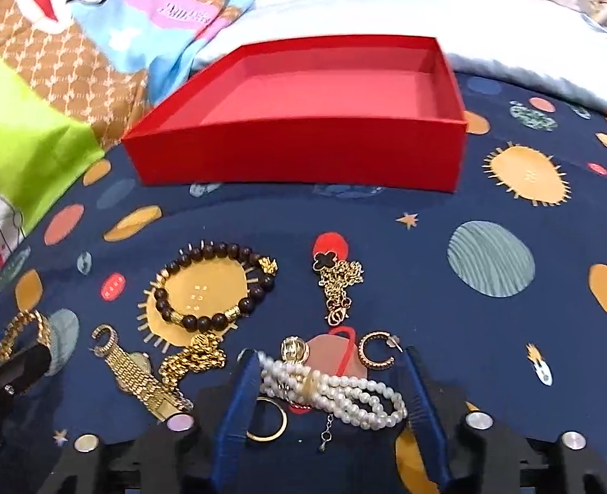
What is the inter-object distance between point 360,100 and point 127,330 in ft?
0.901

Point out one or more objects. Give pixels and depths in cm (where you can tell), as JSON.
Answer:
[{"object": "small gold hoop earring", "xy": [377, 350]}, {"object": "plain gold ring", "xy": [270, 425]}, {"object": "pearl bracelet", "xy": [334, 390]}, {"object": "dark bead bracelet", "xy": [213, 292]}, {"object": "black clover charm", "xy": [326, 260], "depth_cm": 17.3}, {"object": "shallow red box", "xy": [307, 128], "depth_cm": 18.3}]

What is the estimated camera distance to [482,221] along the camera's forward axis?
173 mm

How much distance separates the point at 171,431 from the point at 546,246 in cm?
20.0

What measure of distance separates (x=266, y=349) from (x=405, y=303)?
2.69 inches

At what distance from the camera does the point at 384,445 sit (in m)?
0.110

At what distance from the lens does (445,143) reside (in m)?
0.167

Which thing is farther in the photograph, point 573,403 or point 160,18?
point 160,18

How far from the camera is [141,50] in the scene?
15.70 inches

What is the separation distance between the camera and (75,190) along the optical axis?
0.290 m

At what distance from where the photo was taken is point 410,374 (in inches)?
3.73

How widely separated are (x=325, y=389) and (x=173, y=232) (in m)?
0.141

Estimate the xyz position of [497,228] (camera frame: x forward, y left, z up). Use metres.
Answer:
(0.168, -0.110, 0.012)

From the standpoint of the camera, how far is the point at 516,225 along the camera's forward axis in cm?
16.9

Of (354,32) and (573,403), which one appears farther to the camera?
(354,32)

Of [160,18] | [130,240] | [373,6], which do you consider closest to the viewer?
[130,240]

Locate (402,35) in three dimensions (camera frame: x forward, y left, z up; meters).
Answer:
(0.313, -0.106, 0.244)

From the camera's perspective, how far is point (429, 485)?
95mm
